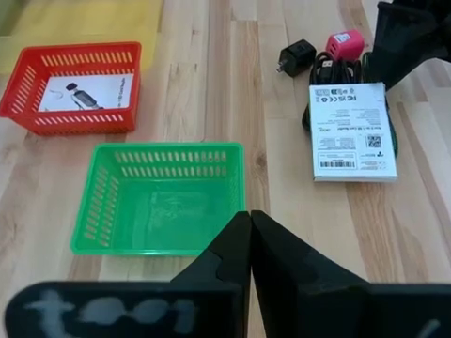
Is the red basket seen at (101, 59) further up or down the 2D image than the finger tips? up
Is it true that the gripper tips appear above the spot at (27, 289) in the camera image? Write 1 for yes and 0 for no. 1
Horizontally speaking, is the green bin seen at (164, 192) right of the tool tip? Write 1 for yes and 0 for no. 0
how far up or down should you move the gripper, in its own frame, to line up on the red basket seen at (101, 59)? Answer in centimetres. 5.9 up
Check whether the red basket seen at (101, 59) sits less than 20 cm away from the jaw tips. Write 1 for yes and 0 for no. 0
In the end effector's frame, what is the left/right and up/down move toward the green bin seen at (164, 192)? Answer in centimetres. 7.9 left, 8.4 down
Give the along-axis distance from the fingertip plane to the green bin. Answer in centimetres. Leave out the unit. 21.9
